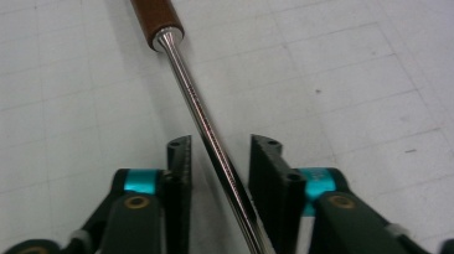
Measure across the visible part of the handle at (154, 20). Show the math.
Real span ≈ 1.6 cm
Edge pixels: (142, 26), (175, 12)
Apparent span = √((175 - 142)² + (26 - 12)²) = 36 px
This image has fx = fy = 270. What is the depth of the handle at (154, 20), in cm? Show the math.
Distance = focal length · real span / apparent span = 270 · 1.6 / 36 = 12.0 cm
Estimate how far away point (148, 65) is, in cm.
12.8
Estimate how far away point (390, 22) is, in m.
0.130
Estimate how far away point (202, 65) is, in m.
0.127
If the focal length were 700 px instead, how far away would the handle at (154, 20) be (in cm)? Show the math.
Distance = focal length · real span / apparent span = 700 · 1.6 / 36 = 31.1 cm
